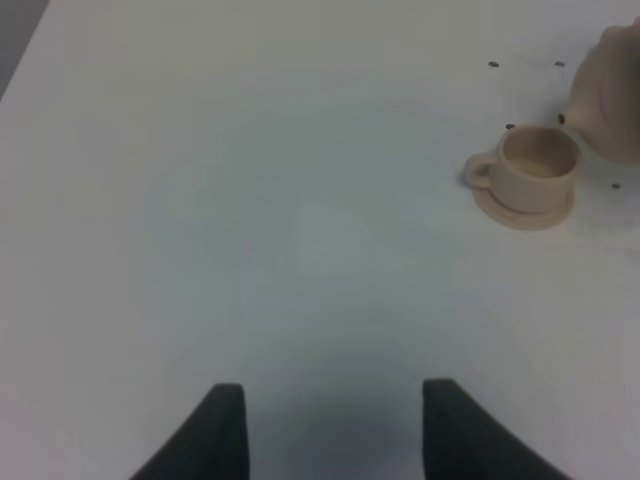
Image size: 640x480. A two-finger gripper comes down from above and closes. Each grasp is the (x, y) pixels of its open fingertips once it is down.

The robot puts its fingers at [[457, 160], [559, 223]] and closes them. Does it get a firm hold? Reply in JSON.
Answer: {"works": true}

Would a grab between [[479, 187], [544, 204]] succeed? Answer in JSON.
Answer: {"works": false, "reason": "finger_hits_object"}

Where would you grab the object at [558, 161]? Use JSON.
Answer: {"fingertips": [[450, 157], [585, 194]]}

